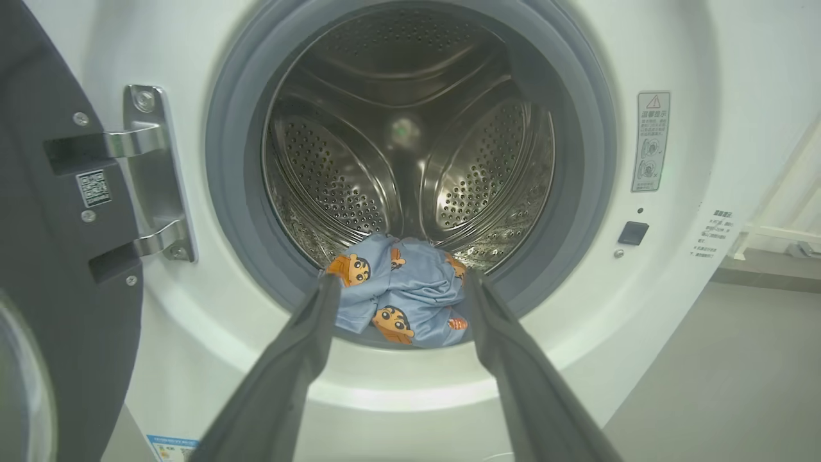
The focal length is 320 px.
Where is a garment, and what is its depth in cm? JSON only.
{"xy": [400, 276], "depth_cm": 31.2}
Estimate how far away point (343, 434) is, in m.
0.38
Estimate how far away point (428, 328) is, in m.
0.30
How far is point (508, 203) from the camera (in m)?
0.64
